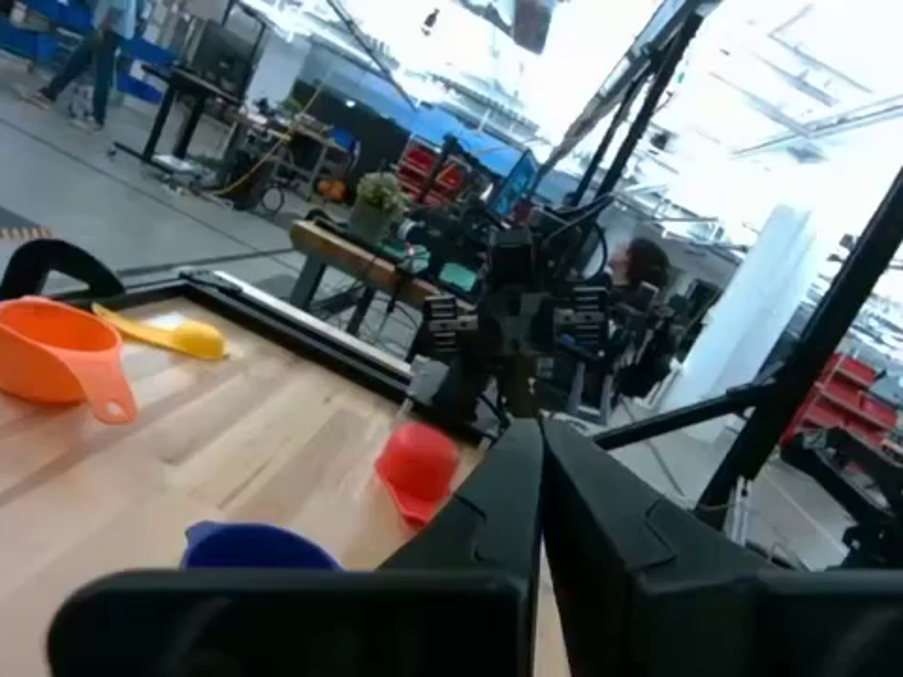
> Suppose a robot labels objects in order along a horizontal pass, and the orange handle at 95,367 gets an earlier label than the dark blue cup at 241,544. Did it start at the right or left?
Left.
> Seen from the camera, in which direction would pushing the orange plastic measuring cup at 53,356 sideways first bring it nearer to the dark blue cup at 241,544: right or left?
Right.
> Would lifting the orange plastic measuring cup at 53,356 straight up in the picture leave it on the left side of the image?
Yes.
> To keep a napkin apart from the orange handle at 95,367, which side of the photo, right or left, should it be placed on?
Right.
